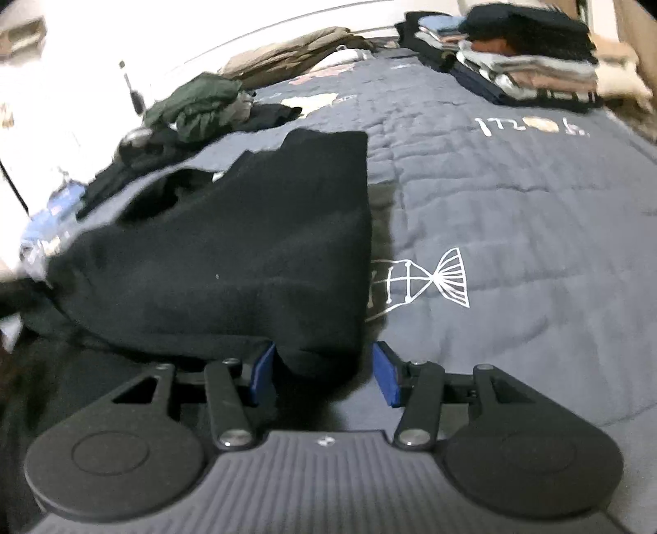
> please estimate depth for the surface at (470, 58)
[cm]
~46.5 cm
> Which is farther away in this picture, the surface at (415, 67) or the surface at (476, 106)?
the surface at (415, 67)
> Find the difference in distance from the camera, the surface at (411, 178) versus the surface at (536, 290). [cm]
~12.5 cm
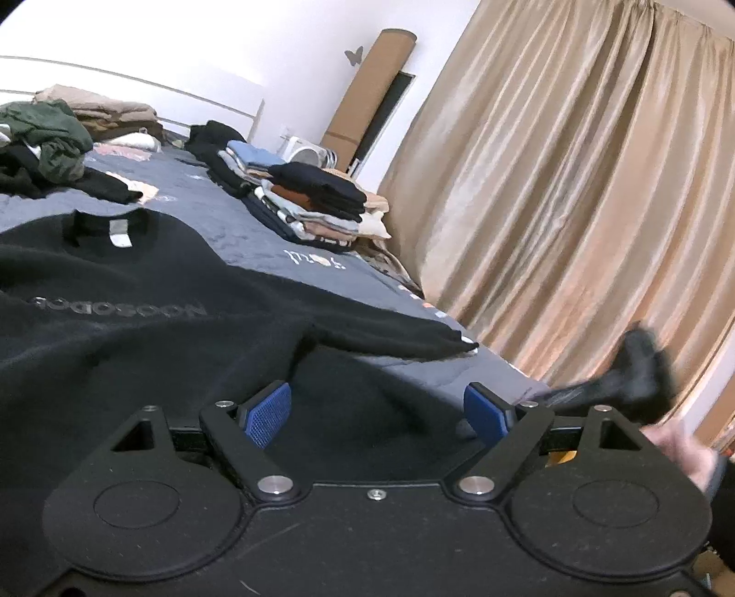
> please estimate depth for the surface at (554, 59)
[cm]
~116.9 cm
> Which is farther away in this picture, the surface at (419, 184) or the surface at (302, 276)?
the surface at (419, 184)
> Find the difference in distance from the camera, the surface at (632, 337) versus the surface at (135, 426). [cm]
~15.8 cm
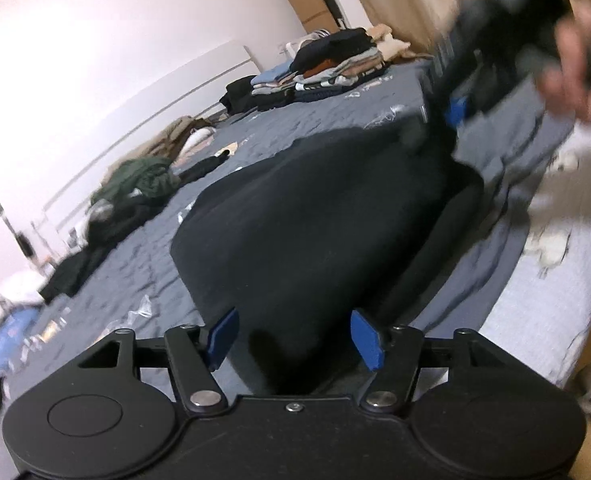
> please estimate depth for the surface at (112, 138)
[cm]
~149.3 cm
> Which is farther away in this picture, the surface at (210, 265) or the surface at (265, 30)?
the surface at (265, 30)
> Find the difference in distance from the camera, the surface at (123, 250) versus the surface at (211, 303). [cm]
~43.8 cm
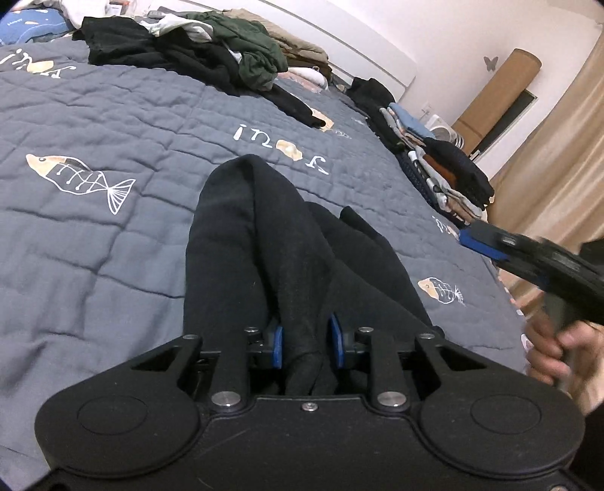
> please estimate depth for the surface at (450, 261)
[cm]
~57.0 cm
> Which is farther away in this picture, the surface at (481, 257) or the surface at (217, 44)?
the surface at (481, 257)
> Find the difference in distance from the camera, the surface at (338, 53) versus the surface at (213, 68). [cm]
~84.7 cm
